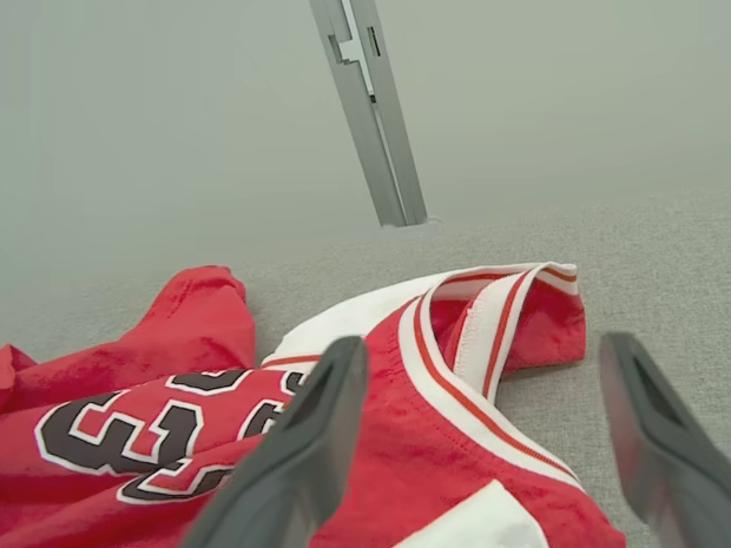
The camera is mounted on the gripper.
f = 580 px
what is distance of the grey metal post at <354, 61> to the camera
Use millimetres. 775
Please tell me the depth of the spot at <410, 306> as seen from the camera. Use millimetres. 261
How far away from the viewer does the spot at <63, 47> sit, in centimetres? 86.0
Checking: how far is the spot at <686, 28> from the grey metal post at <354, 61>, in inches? 16.2
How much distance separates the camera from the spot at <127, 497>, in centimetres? 24.7
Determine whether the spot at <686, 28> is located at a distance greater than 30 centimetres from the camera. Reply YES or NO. YES
